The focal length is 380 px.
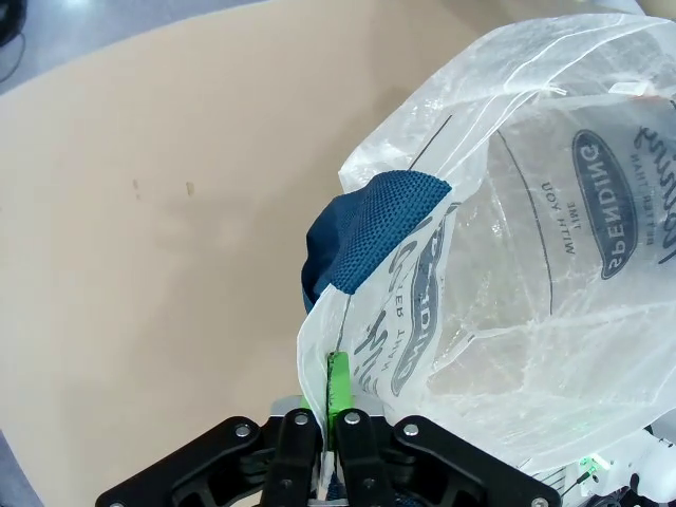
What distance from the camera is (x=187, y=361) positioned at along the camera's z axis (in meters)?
0.373

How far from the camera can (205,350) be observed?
37.5 cm

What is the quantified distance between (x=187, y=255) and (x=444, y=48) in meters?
0.369

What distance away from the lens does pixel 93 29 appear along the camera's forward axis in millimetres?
319

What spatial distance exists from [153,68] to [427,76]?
0.305m

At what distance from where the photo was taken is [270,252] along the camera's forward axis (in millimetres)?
378

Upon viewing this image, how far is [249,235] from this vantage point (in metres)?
0.373

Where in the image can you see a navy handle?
(365, 232)

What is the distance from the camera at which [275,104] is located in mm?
365

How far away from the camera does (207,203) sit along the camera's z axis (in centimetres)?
36.4

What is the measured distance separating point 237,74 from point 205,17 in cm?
9.0

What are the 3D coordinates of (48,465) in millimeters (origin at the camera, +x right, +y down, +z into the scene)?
(-391, 251, 345)

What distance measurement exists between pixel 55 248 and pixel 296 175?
284mm

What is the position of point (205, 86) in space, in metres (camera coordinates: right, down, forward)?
(-0.148, -0.199, 0.352)

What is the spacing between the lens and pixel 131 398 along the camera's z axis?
36.4 centimetres
